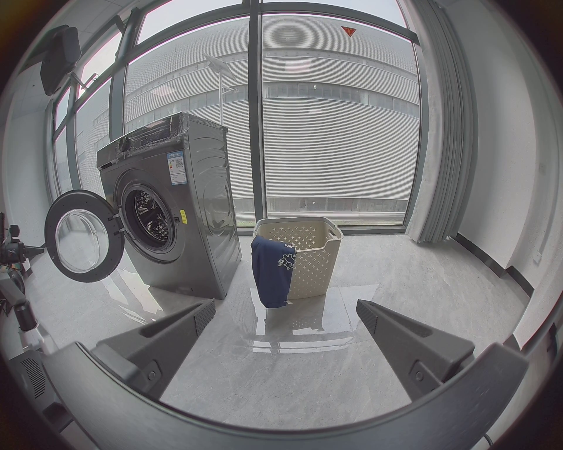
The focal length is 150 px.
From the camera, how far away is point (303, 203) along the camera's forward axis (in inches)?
51.02

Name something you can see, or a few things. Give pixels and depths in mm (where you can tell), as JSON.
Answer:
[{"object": "navy blue garment", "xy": [271, 269], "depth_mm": 549}, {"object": "cream laundry basket", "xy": [320, 251], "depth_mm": 597}, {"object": "grey washing machine", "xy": [176, 206], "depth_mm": 484}, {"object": "curtain", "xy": [439, 146]}]

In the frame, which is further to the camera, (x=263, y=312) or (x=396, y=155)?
(x=396, y=155)

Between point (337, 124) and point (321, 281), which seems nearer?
point (321, 281)

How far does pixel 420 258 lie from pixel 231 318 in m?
1.370

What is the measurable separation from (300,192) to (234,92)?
0.960 metres

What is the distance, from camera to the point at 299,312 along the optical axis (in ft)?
2.142

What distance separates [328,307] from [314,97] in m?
1.384

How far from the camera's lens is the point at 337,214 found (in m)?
1.339

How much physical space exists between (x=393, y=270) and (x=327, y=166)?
91.9 cm

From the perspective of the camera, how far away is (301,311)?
0.658 meters

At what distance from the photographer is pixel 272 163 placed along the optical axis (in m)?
1.158

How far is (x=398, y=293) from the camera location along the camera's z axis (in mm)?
685

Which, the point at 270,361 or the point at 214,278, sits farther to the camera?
the point at 214,278

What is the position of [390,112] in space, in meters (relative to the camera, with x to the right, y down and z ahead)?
(0.907, -0.941, 0.921)

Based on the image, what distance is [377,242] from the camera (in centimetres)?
118.3

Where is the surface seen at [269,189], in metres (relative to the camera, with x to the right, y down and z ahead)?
(-0.101, -0.286, 1.250)

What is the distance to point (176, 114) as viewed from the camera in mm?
350
